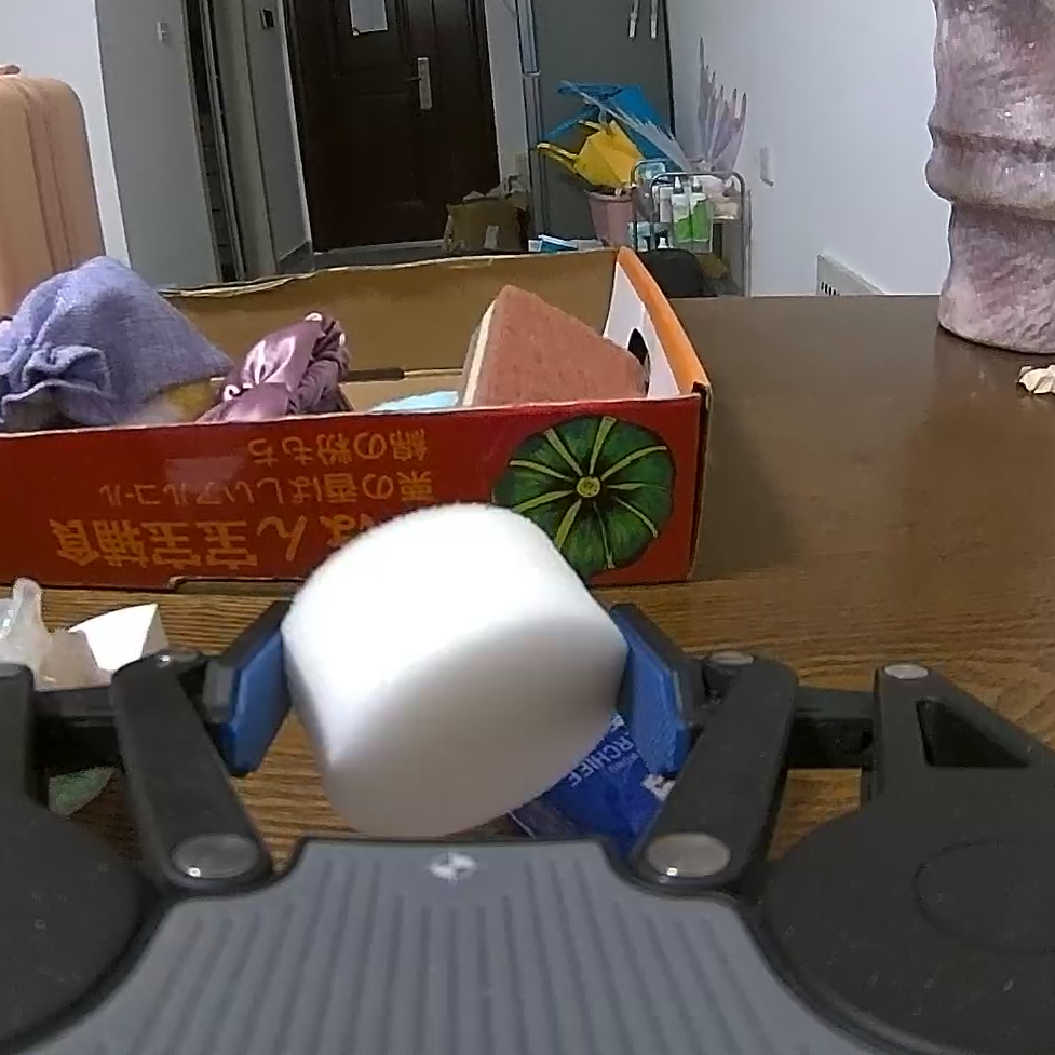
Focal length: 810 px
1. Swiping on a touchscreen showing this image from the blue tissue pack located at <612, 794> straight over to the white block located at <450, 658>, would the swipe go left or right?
left
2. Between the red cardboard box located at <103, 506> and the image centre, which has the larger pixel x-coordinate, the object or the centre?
the centre
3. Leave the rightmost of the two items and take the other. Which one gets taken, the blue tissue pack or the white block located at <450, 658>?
the white block
